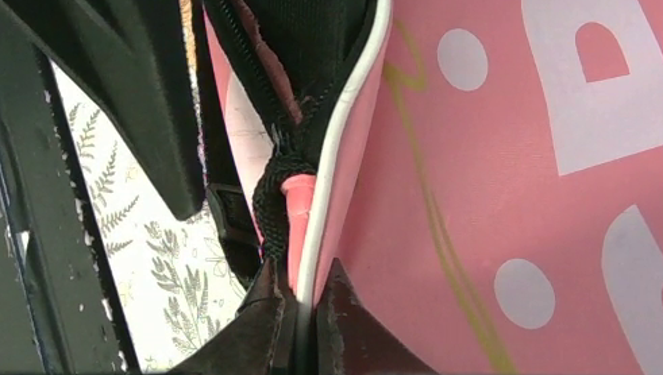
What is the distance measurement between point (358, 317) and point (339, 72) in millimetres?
52

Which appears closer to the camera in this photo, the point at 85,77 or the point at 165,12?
the point at 165,12

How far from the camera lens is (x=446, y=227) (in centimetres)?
16.3

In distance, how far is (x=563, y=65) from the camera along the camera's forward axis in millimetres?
197

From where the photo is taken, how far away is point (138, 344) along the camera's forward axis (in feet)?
1.138

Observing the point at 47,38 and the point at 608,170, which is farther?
the point at 608,170

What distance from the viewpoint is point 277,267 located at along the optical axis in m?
0.123

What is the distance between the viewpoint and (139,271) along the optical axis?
356mm

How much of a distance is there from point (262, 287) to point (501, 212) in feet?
0.277

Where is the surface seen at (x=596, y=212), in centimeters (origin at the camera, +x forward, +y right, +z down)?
(18.8, 8.4, 0.8)

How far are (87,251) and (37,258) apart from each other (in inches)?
1.75

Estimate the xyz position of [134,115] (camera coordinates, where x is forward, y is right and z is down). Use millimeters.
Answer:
(113, -39, -14)

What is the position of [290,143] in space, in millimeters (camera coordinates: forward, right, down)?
(125, -9, -9)

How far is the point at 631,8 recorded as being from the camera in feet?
0.716

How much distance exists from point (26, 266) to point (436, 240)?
333mm

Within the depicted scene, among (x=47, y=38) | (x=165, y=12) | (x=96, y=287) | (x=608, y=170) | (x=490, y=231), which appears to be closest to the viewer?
(x=165, y=12)

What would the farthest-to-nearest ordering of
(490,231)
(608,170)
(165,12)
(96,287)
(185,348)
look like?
(96,287)
(185,348)
(608,170)
(490,231)
(165,12)

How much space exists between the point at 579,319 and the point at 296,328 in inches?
4.37

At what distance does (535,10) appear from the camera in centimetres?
19.6

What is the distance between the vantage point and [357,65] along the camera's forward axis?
0.125 metres

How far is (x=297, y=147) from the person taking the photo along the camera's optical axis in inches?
4.87

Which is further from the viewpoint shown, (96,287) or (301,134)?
(96,287)

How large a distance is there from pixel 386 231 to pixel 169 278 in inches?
8.95
